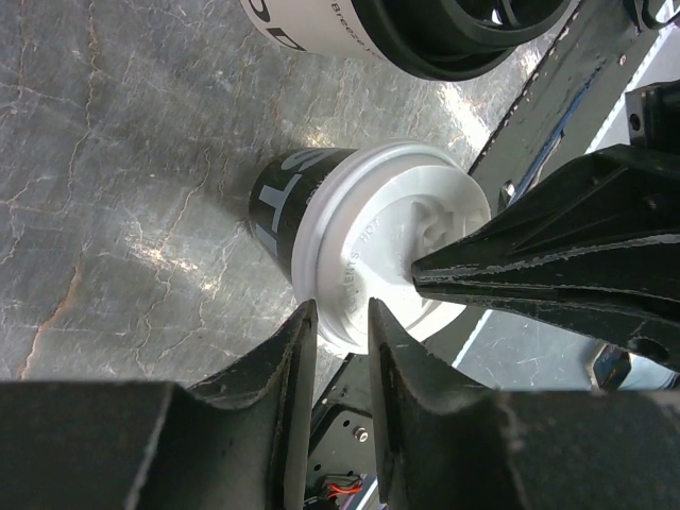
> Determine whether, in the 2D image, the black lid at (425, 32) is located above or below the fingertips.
Above
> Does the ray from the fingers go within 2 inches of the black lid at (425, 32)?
No
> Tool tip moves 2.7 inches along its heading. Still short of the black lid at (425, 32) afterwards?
No
